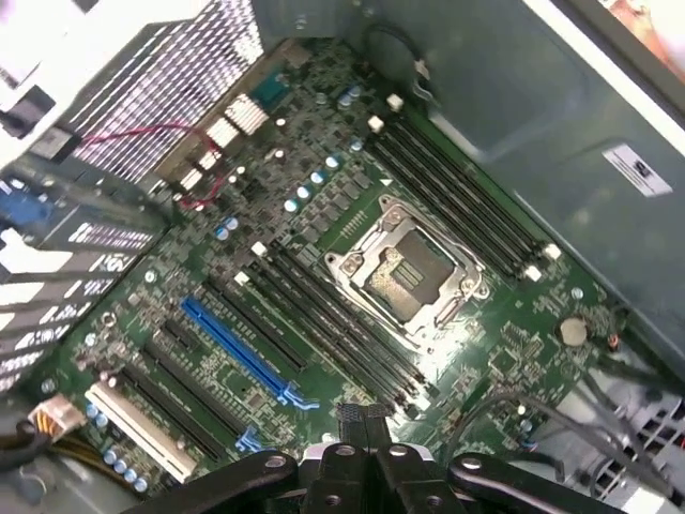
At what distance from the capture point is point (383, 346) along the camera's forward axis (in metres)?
0.29

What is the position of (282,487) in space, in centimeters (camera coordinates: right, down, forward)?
(-1.3, 4.8, 8.9)

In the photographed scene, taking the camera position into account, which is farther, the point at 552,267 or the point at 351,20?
the point at 552,267

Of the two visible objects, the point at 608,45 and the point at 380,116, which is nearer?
the point at 608,45

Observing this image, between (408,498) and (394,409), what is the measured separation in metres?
0.22

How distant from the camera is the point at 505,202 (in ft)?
0.99

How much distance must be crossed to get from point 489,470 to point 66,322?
274 millimetres

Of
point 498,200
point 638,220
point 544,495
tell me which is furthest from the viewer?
point 498,200

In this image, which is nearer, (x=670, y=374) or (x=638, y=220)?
(x=638, y=220)

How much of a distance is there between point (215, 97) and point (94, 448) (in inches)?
9.61

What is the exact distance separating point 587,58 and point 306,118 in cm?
18.5

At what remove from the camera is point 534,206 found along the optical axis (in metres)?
0.29

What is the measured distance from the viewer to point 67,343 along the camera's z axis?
0.28 meters

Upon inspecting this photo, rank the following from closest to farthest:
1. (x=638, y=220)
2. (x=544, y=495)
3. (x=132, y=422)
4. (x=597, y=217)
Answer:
(x=544, y=495)
(x=638, y=220)
(x=597, y=217)
(x=132, y=422)

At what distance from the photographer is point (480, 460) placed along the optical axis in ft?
0.31

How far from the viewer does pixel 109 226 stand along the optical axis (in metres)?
0.22

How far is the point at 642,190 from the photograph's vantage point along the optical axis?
7.85 inches

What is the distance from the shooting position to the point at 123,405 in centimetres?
27.6

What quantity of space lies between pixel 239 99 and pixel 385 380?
20.9cm

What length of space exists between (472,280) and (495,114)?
111mm

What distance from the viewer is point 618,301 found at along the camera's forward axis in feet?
0.97

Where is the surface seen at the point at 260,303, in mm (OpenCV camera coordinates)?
(-56, 29, 290)

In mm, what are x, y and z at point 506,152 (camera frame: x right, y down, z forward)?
(104, -69, 264)
